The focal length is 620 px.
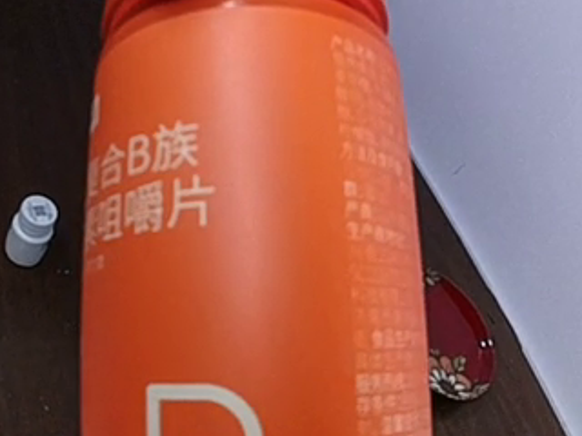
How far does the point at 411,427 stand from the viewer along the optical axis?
0.253 ft

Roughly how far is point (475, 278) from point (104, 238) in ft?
2.320

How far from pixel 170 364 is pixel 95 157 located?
3.3 cm

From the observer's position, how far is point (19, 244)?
39.3 cm

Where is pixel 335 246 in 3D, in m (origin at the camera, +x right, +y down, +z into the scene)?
(0.005, 0.003, 0.075)

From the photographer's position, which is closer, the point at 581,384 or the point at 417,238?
the point at 417,238

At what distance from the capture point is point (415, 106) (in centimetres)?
86.6

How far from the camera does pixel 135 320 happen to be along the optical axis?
0.073m

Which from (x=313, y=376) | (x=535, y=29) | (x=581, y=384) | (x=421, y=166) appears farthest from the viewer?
(x=421, y=166)

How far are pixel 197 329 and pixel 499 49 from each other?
77.9 centimetres

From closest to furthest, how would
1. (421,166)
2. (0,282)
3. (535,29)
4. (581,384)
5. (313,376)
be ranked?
(313,376), (0,282), (581,384), (535,29), (421,166)

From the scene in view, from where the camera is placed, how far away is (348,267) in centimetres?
7.5

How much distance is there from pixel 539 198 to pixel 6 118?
23.42 inches

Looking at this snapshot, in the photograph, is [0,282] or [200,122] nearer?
[200,122]

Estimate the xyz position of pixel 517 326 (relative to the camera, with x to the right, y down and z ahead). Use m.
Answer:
(0.281, 0.137, 0.727)

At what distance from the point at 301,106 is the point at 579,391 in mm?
705

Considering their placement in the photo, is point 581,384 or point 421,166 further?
point 421,166

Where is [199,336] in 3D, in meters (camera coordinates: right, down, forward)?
(-0.010, 0.014, 0.070)

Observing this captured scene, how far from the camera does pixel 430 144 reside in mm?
847

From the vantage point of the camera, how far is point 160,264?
7.3cm

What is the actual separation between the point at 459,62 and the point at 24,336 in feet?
2.163

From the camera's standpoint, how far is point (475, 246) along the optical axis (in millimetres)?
782

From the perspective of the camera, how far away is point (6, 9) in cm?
56.6
